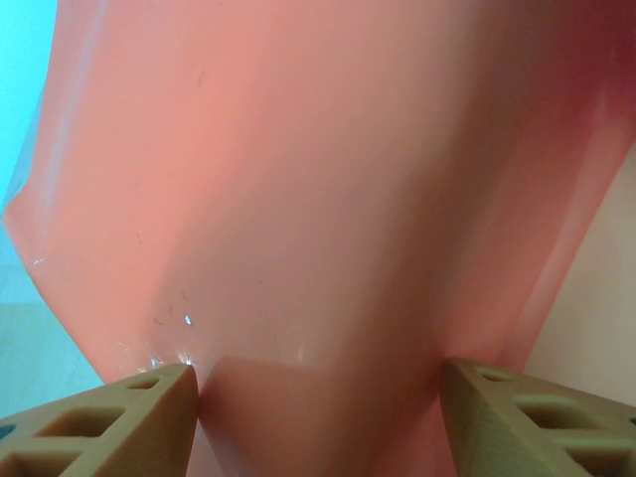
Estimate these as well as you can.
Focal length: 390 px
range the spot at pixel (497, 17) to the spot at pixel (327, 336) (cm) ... 7
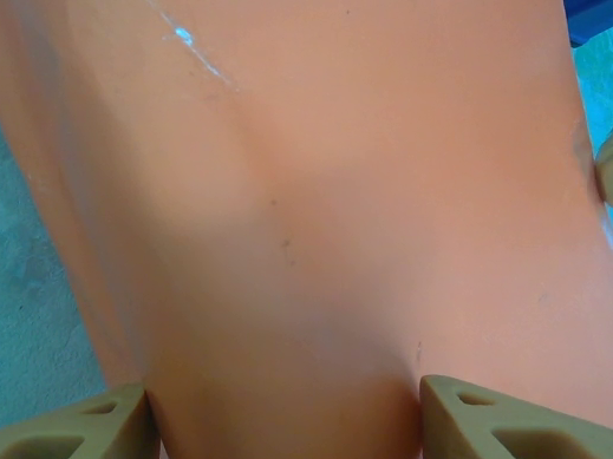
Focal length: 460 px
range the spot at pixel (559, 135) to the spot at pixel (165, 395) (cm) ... 15
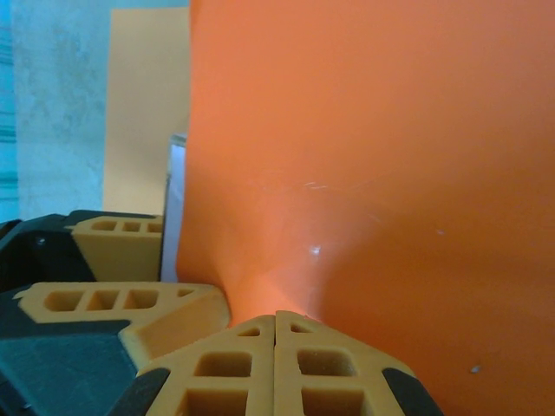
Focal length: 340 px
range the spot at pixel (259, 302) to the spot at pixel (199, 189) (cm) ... 4
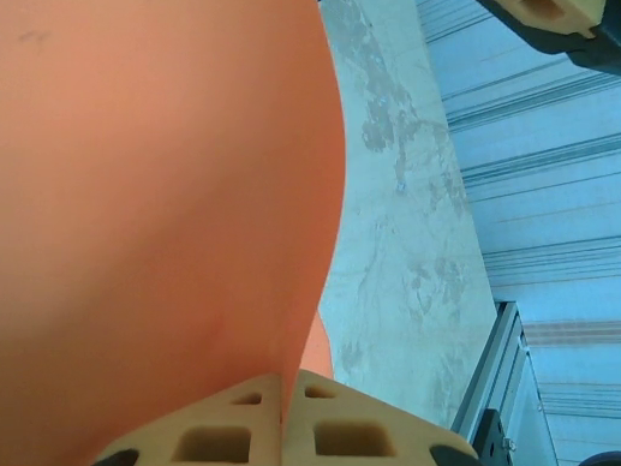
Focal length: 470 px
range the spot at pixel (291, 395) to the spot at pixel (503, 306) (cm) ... 62
